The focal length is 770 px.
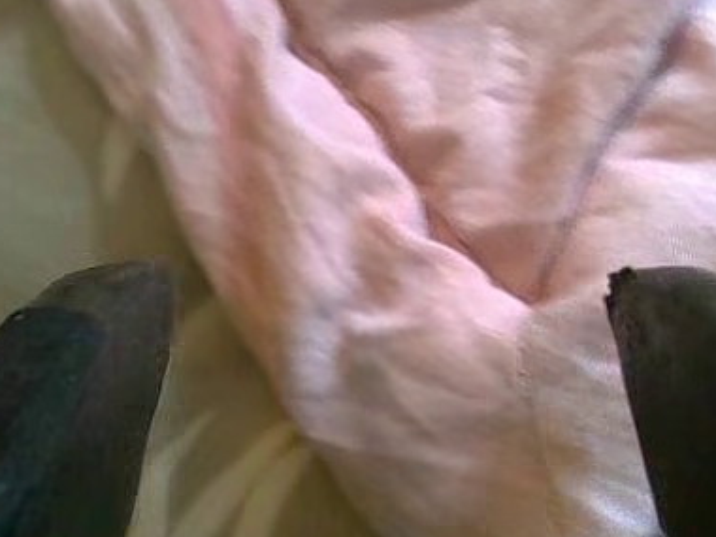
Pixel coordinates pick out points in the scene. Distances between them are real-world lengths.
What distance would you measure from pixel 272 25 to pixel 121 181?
0.160 ft

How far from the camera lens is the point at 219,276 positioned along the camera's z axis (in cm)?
14.7

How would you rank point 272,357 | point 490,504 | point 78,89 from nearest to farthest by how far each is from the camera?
point 490,504 < point 272,357 < point 78,89

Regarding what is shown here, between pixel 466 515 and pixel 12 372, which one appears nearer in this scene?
pixel 12 372

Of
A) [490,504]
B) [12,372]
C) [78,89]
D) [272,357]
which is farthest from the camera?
[78,89]

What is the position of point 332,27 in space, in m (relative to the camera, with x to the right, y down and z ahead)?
(-0.005, -0.049, 0.150)

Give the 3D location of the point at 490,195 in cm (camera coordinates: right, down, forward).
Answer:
(2.4, -1.3, 13.4)

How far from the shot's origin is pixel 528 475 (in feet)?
0.387

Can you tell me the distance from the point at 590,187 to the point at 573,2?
0.038 metres

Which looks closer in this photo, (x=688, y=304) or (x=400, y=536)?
(x=688, y=304)

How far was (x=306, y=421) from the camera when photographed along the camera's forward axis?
138 mm

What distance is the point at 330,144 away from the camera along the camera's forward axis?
14.1cm

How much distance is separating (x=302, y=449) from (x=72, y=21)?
107 millimetres

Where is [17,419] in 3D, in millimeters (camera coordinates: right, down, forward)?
(-27, 12, 61)

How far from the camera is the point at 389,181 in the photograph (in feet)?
0.452

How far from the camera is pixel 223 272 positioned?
14.5cm

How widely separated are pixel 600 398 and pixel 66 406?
0.274 ft

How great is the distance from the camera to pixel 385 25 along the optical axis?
0.485ft

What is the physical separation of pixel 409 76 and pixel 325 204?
3.1 cm

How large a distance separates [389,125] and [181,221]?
1.85 inches

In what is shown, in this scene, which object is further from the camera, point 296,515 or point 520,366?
point 296,515

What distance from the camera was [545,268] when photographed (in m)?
0.128

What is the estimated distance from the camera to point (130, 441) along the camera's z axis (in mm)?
84
